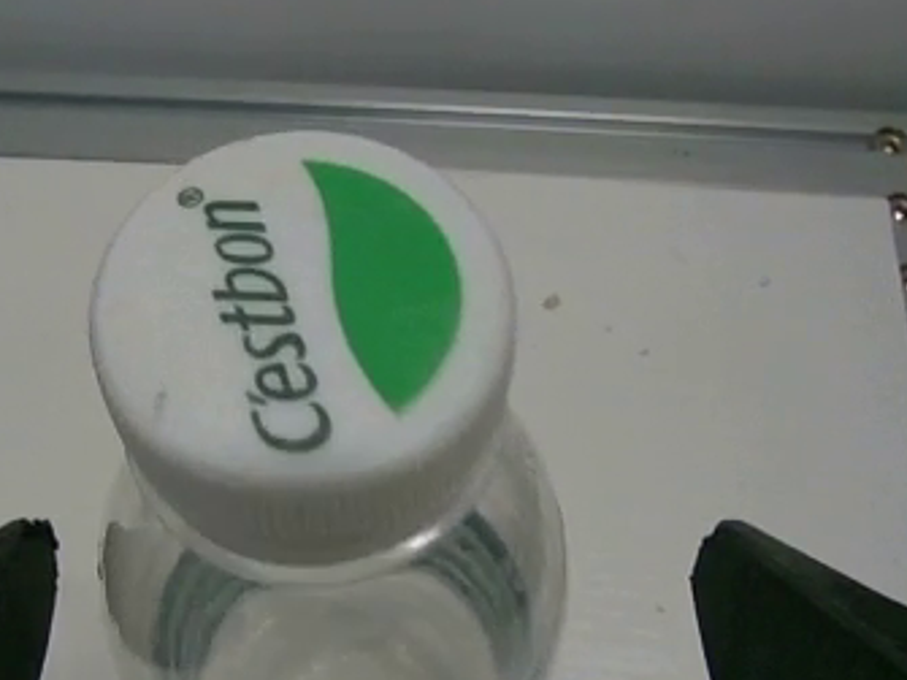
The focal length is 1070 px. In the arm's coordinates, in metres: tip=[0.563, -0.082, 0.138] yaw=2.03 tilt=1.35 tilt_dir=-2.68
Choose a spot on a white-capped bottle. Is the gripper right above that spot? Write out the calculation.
White-capped bottle: pixel (334, 545)
Spot straight below the gripper: (373, 552)
Offset right in the image ~ 0.000 m
Offset up in the image ~ -0.022 m
Image right, in the arm's axes = (cos(yaw), sin(yaw)) = (cos(2.03), sin(2.03)) = (-0.443, 0.896)
Image up, in the arm's axes = (-sin(yaw), cos(yaw)) = (-0.896, -0.443)
Move = offset right * image right + offset up * image up = 0.000 * (-0.443, 0.896) + (-0.022) * (-0.896, -0.443) = (0.020, 0.010) m
New position = tip + move = (0.563, -0.082) + (0.020, 0.010) = (0.583, -0.072) m
Length of the move = sqrt(0.020**2 + 0.010**2) = 0.022 m
Lined up (within 0.02 m)? 0.022 >= 0.02, so no
